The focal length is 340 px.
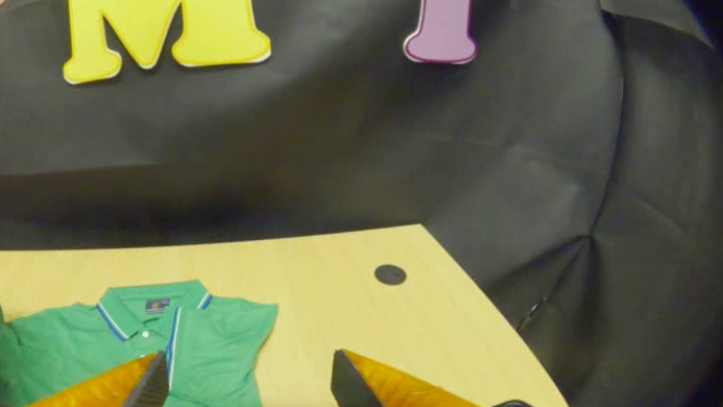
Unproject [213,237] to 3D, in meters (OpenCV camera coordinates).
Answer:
(-0.276, 0.073, 0.582)

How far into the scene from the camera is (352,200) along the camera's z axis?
2.087 feet

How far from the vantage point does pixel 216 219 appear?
0.56 metres

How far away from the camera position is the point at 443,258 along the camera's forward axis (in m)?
0.62

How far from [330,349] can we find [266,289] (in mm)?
151

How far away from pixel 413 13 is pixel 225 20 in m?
0.30

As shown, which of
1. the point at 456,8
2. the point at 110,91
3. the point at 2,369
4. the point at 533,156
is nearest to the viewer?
the point at 2,369

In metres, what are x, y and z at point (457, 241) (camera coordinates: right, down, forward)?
(0.215, 0.090, 0.712)

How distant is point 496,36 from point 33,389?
0.95m

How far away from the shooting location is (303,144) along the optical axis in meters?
0.55

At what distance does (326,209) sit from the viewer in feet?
2.06

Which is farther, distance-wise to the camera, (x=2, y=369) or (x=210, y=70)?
(x=210, y=70)

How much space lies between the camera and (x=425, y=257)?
61.5 cm

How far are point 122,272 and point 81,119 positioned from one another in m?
0.31

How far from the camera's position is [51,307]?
1.030 feet

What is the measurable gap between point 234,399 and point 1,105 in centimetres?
65.7

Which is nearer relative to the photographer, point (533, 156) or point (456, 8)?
point (456, 8)

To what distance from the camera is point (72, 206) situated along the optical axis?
44.3 centimetres

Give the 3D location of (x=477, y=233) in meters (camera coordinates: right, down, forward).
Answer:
(0.257, 0.068, 0.696)

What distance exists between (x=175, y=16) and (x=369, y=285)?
56.4 cm

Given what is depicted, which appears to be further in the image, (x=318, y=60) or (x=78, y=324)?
(x=318, y=60)

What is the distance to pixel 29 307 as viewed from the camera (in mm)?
293

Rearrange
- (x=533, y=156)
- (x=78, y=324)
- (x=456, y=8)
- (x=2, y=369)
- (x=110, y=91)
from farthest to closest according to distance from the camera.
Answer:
(x=533, y=156)
(x=456, y=8)
(x=110, y=91)
(x=78, y=324)
(x=2, y=369)
